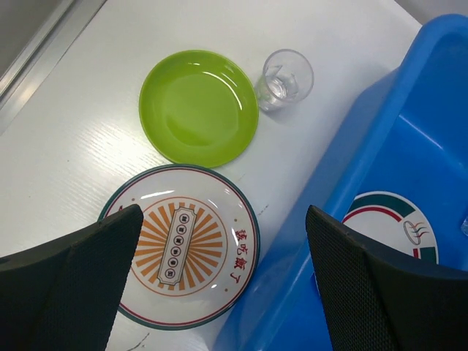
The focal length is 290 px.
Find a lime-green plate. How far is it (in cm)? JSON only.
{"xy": [199, 107], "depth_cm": 37.6}
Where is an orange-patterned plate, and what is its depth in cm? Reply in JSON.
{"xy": [194, 265], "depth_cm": 36.5}
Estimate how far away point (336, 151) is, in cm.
36.1
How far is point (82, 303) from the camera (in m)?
0.090
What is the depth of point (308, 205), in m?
0.349
